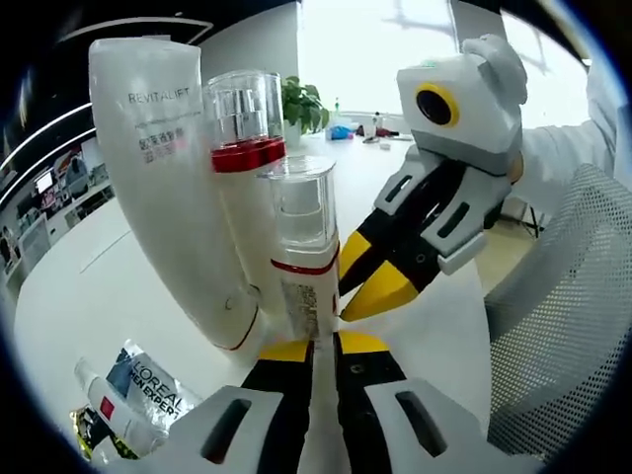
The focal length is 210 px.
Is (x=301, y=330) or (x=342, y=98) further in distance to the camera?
(x=342, y=98)

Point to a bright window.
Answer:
[371,44]

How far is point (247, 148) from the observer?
86 mm

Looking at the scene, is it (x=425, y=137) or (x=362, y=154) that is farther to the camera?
(x=362, y=154)

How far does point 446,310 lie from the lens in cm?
15.4

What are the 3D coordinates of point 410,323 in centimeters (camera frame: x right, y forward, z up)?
(7.2, 15.0, -7.0)

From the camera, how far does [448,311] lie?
0.15 m

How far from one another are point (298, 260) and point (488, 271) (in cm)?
189.7

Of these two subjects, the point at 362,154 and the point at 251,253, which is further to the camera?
the point at 362,154

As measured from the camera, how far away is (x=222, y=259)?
0.09m

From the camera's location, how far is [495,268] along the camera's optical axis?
1.34m

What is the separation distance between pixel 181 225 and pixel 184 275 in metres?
0.02

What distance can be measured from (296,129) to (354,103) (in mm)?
1570

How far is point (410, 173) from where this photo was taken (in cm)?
13.5

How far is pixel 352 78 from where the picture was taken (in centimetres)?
175.9

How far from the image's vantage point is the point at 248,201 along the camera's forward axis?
94 millimetres

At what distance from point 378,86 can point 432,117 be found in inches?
90.42

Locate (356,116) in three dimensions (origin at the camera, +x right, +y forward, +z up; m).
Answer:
(0.388, 1.988, 1.319)
